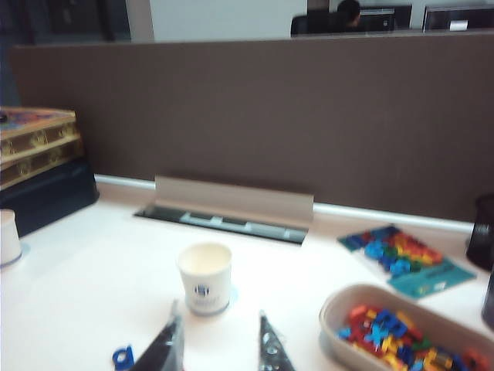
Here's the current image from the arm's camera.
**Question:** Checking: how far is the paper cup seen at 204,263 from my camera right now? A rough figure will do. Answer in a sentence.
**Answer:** The estimated depth of the paper cup seen at 204,263 from the camera is 484 millimetres.

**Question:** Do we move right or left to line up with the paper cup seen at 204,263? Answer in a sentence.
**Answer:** The paper cup seen at 204,263 is positioned to the gripper's left.

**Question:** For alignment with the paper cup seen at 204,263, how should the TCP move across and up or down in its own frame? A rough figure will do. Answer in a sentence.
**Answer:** In gripper coordinates, pointing the fingers straight at the paper cup seen at 204,263 calls for a shift of 61 millimetres left and 264 millimetres down.

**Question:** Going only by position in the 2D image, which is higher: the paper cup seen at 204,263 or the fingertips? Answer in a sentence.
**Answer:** In the 2D image, the paper cup seen at 204,263 appears higher than the fingertips.

